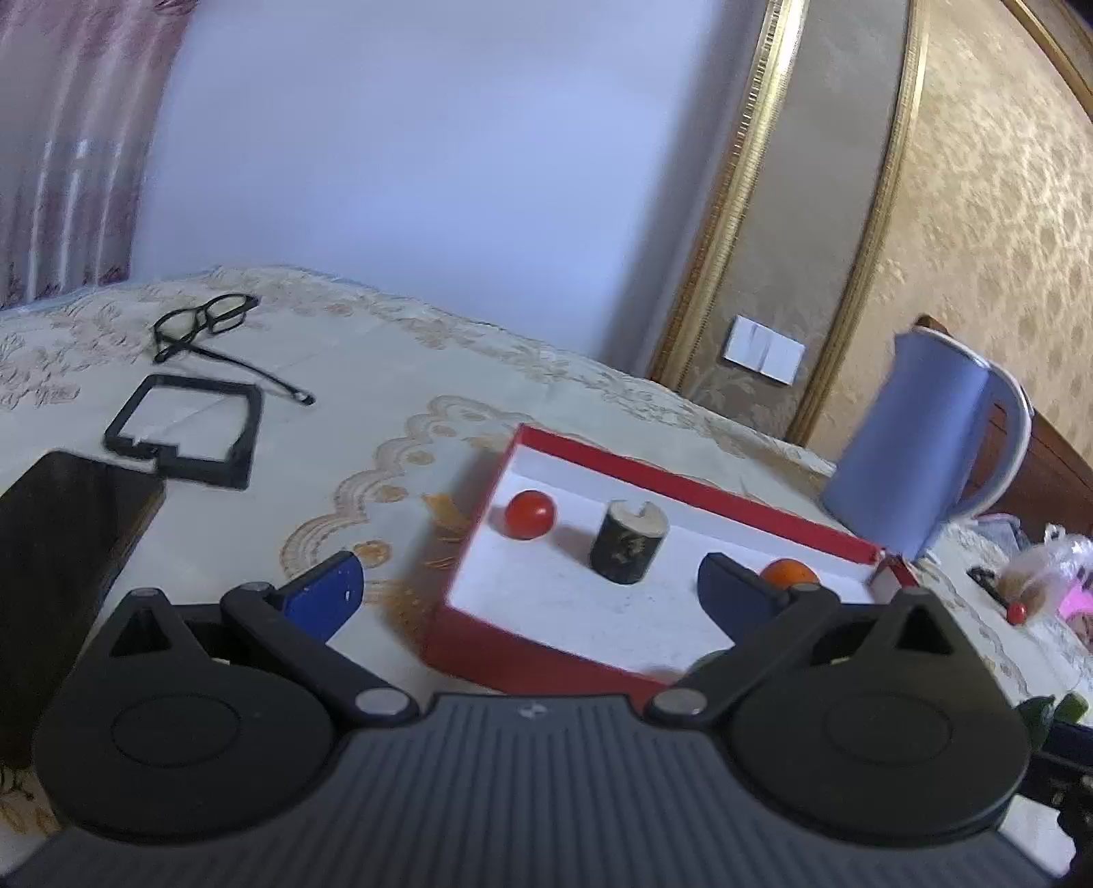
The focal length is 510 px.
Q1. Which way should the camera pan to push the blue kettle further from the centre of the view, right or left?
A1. Left

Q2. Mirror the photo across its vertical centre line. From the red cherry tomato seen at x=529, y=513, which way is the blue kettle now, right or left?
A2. Left

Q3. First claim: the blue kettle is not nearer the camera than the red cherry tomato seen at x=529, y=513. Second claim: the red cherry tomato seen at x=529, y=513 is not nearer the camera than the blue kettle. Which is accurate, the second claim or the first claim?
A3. The first claim

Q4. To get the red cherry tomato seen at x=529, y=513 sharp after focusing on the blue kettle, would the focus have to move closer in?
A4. Yes

